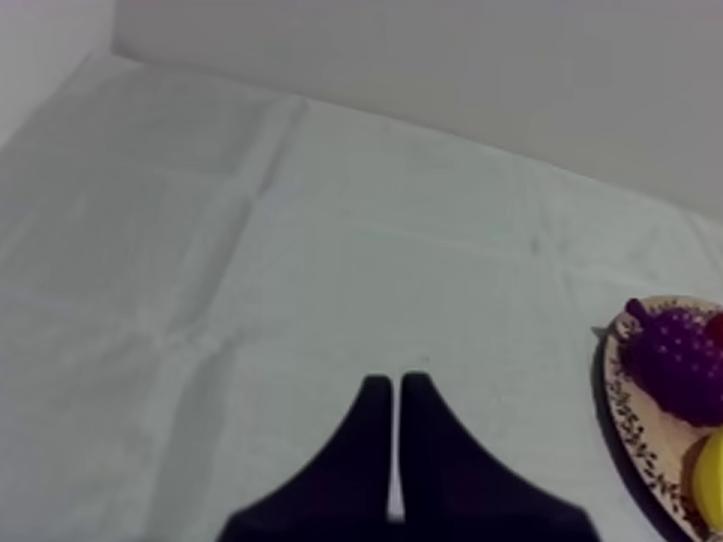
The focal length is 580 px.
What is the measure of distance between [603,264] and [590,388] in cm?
18.1

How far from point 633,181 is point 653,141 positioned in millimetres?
62

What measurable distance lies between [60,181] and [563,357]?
0.44 m

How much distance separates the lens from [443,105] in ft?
2.18

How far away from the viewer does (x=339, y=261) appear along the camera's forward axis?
45.2 centimetres

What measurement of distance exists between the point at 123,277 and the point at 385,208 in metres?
0.24

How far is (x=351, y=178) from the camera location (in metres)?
0.55

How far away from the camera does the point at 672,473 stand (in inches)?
13.65

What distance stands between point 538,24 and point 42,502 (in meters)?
0.64

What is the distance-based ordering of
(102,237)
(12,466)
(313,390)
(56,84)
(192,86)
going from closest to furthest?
(12,466), (313,390), (102,237), (56,84), (192,86)

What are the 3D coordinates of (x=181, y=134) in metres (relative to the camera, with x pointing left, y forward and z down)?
(0.177, 0.539, -0.134)

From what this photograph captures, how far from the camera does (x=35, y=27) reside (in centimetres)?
47.2

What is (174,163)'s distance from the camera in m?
0.50

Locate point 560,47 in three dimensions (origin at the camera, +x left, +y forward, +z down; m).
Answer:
(-0.227, 0.603, -0.259)

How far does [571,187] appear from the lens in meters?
0.65

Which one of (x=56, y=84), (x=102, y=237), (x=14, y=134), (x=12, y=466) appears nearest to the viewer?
(x=12, y=466)

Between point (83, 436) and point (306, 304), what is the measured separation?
0.594 ft

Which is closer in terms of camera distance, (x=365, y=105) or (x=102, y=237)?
(x=102, y=237)

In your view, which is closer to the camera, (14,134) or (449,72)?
(14,134)

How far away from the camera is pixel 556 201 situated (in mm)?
617

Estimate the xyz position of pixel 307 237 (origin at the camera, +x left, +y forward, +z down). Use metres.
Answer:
(0.043, 0.465, -0.027)

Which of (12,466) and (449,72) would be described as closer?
(12,466)

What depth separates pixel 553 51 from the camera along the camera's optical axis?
0.61m
